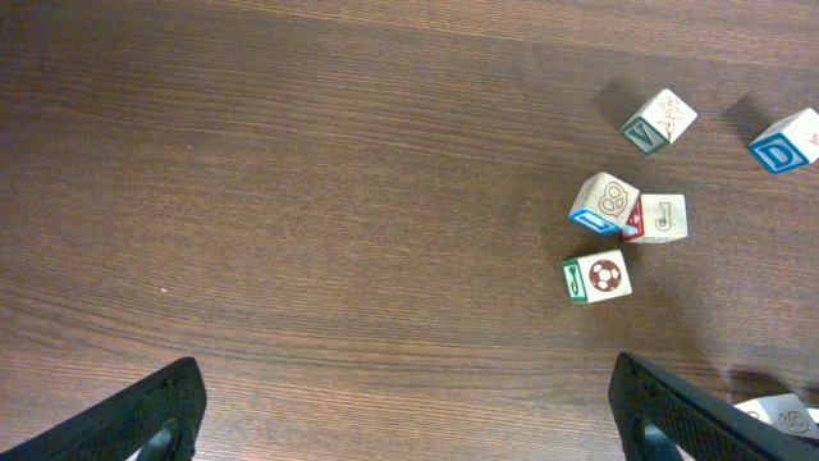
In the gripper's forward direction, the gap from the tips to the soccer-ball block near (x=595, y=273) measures 0.163m.
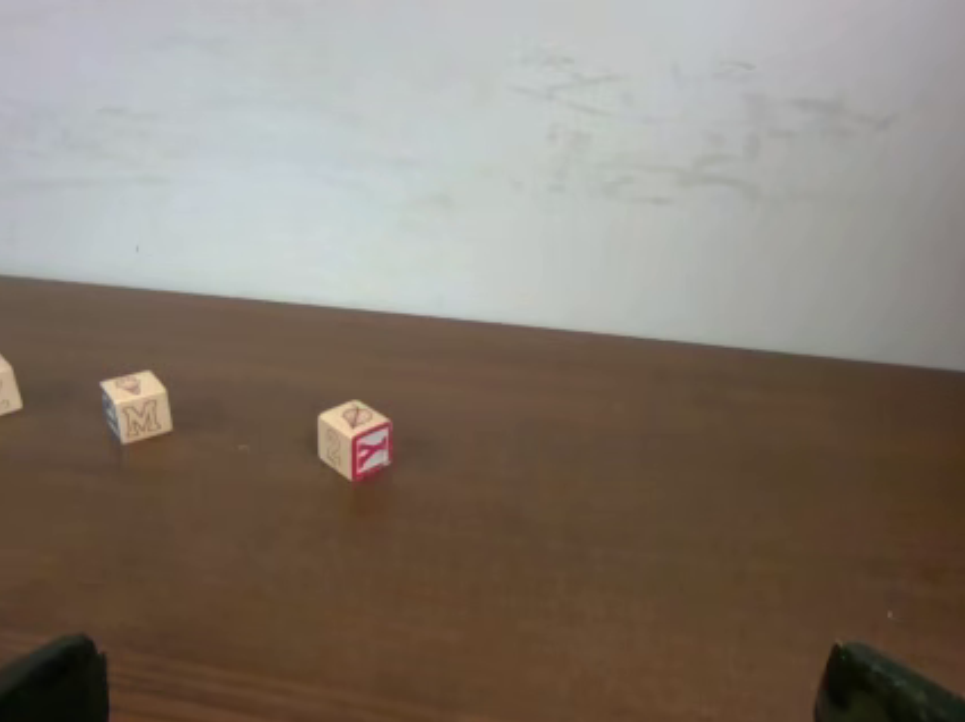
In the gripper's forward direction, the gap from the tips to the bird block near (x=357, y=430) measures 0.294m.
